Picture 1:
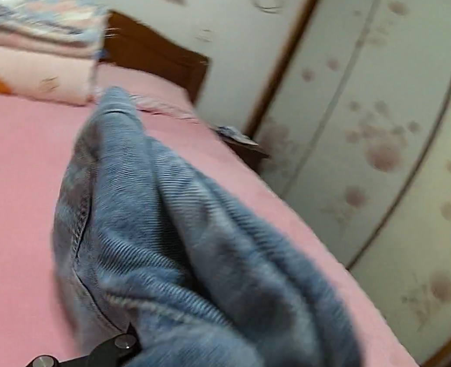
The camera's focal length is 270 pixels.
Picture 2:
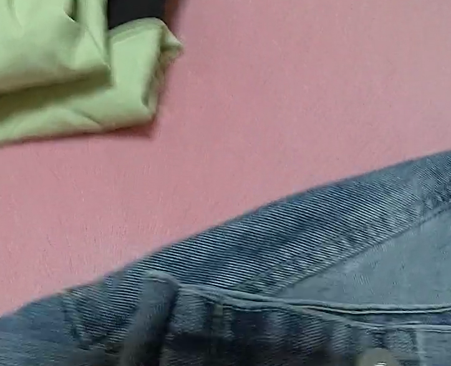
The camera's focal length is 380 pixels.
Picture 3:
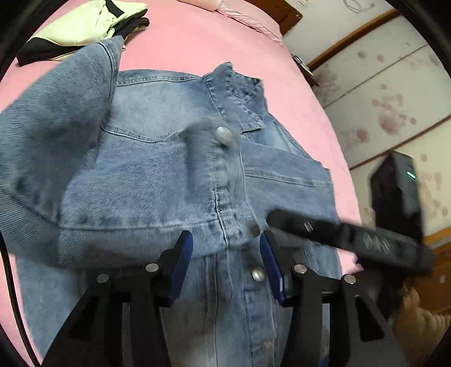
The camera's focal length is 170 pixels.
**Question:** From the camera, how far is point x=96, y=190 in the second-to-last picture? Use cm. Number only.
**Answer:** 16

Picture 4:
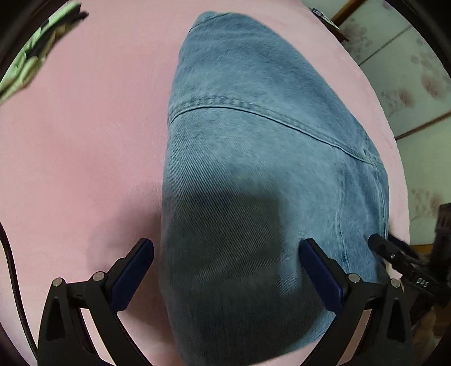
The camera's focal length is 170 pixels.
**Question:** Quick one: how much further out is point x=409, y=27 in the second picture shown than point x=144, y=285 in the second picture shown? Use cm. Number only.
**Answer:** 11

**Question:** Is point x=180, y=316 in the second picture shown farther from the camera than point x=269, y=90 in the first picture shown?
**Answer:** no

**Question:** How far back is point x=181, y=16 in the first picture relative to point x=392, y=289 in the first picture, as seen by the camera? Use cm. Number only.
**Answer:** 51

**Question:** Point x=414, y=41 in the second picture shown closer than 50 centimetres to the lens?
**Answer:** yes

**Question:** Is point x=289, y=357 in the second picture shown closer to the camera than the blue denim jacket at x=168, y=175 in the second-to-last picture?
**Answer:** yes

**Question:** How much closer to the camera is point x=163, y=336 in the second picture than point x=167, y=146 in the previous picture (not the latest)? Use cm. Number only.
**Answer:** 7

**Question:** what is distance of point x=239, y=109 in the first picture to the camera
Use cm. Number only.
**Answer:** 222

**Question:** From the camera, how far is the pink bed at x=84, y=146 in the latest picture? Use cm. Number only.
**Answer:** 13

